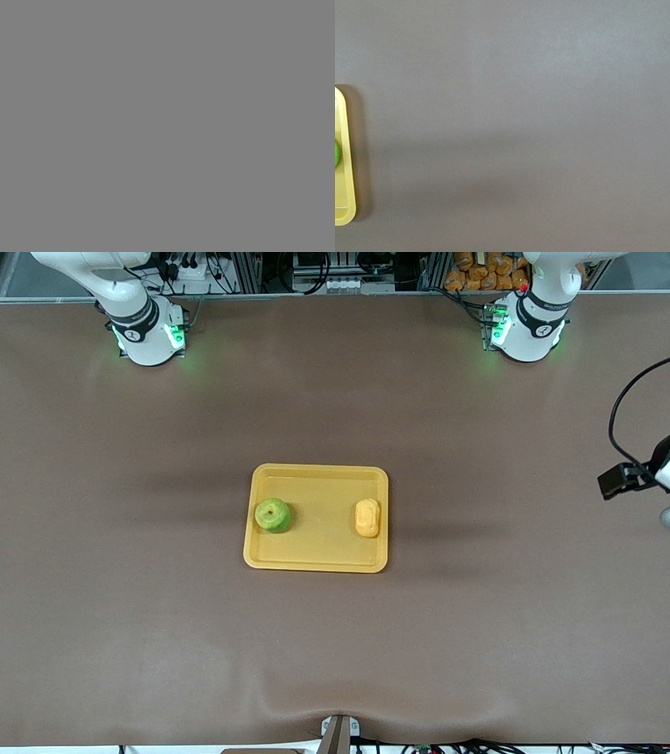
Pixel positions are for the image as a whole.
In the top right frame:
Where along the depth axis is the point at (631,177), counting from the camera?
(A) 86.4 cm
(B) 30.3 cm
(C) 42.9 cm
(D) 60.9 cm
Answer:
(D)
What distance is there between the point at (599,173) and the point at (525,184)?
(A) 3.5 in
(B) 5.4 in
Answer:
(B)
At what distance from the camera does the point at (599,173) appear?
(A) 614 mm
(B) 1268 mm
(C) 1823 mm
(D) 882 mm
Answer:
(A)
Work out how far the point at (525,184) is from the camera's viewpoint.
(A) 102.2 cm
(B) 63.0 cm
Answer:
(B)
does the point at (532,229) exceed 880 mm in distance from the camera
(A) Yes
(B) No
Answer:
(B)
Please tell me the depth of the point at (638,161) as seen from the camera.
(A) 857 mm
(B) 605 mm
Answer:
(B)
